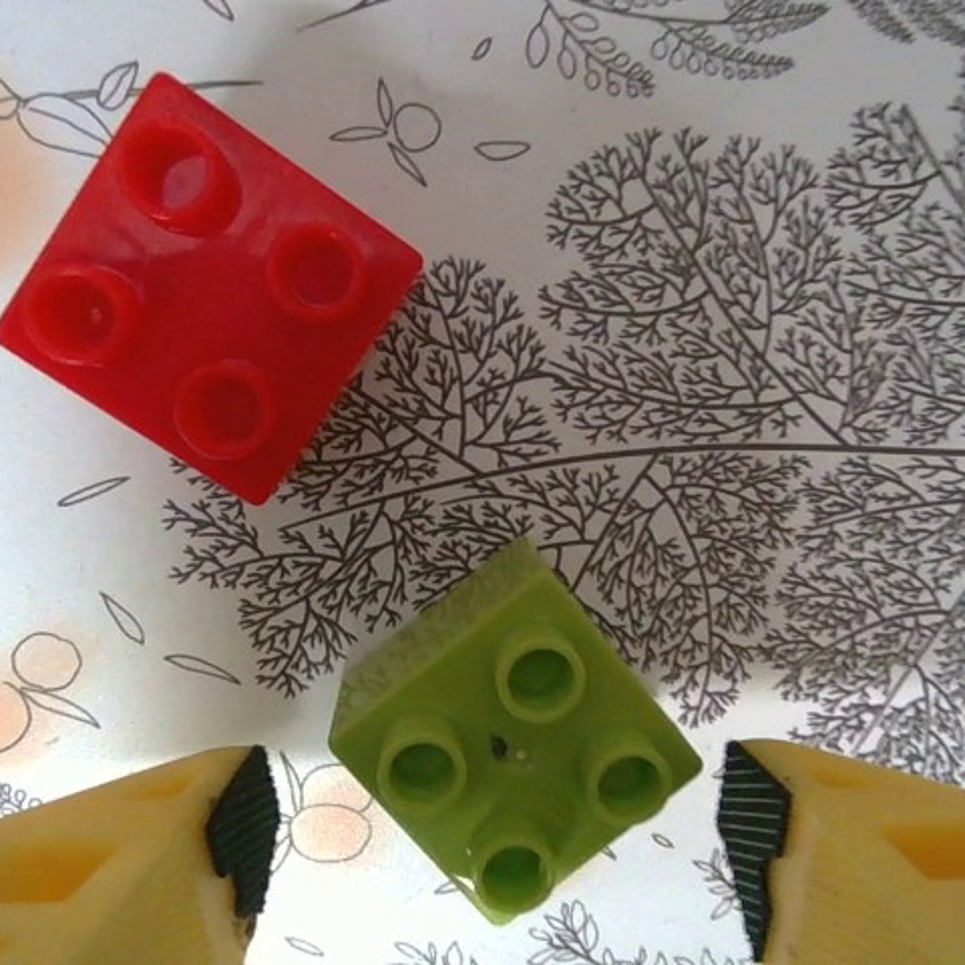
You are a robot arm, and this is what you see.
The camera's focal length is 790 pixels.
[request] Let me know whether the green square brick near x=517, y=734 exceeds 1.4 centimetres in width. Reply YES or NO.
[reply] YES
[request] Can the hand, opened 2 centimetres, get around the red square brick near x=208, y=304? Reply YES or NO.
[reply] NO
[request] Distance, the green square brick near x=517, y=734 to the red square brick near x=208, y=304? Use a full sentence.
[reply] In the real scene, the green square brick near x=517, y=734 and the red square brick near x=208, y=304 are separated by 5.7 centimetres, point to point.
[request] Give me the range from the camera to the green square brick near x=517, y=734. Use a full sentence.
[reply] By my estimate, the green square brick near x=517, y=734 is 9.0 centimetres from the camera.
